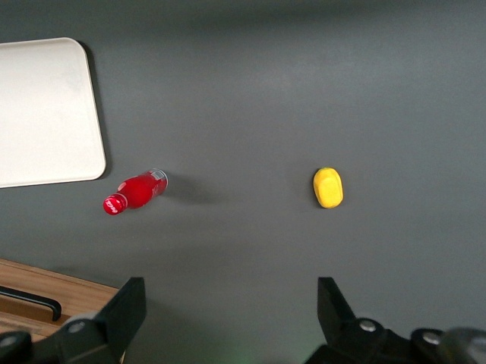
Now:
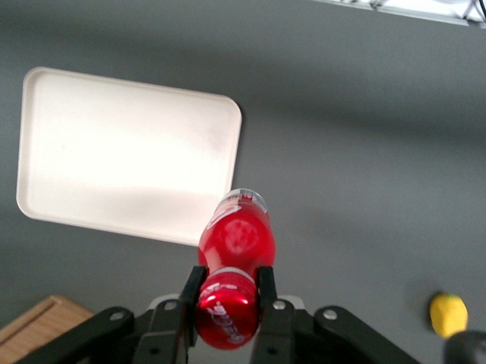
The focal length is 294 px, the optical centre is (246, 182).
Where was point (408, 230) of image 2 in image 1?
[271, 118]
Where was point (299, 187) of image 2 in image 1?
[159, 104]
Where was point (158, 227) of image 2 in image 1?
[51, 173]
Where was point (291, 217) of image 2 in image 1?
[160, 133]
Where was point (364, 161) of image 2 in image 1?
[209, 64]
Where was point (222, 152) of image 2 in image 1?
[82, 90]
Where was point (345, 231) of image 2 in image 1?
[213, 134]
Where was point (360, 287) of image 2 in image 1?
[242, 181]
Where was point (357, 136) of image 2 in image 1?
[196, 42]
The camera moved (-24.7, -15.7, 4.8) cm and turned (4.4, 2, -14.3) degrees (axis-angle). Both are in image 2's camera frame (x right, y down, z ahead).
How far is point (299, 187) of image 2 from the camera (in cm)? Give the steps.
Same point in image 1: (159, 104)
Lens distortion: small
Without the rotation = (159, 104) rotated by (-4.4, -2, 14.3) degrees = (169, 107)
Disparity in x = 169 - 299 = -130 px
Pixels from centre = 169 - 246 = -77 px
Depth = (focal length * move right - pixels from centre * move ahead) / disparity = (294 * (-24.7) - (-77) * 4.8) / (-130) = (-7261.8 - (-369.6)) / (-130) = -6892.2 / (-130) = 53.0 cm
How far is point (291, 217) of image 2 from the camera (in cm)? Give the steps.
Same point in image 1: (160, 133)
Lens distortion: small
Without the rotation = (160, 133) rotated by (-4.4, -2, 14.3) degrees = (162, 134)
Disparity in x = 162 - 291 = -129 px
Pixels from centre = 162 - 246 = -84 px
Depth = (focal length * move right - pixels from centre * move ahead) / disparity = (294 * (-24.7) - (-84) * 4.8) / (-129) = (-7261.8 - (-403.2)) / (-129) = -6858.6 / (-129) = 53.2 cm
